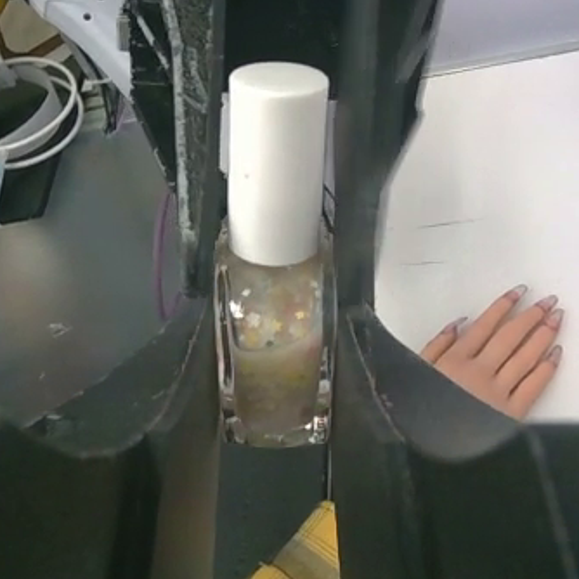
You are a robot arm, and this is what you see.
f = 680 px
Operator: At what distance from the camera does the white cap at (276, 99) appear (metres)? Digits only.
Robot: 0.100
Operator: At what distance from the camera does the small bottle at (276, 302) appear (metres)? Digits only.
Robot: 0.111
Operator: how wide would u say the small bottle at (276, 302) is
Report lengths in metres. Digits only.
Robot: 0.019
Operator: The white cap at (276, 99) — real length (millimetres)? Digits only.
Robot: 33
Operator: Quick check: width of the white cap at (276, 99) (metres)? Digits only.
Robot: 0.015
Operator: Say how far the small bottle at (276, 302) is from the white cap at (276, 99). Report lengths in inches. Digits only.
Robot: 1.3
